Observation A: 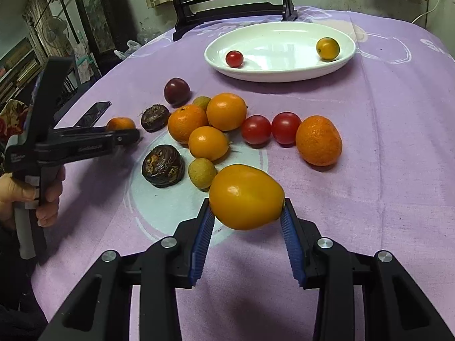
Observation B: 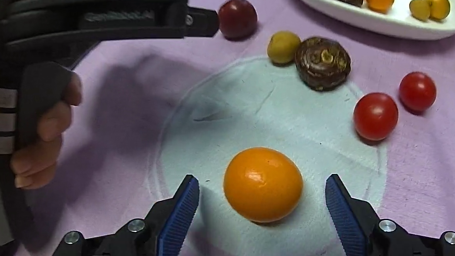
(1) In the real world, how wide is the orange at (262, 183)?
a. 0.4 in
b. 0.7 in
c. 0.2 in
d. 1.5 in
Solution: d
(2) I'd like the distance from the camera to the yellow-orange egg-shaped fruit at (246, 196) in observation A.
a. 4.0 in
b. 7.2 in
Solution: a
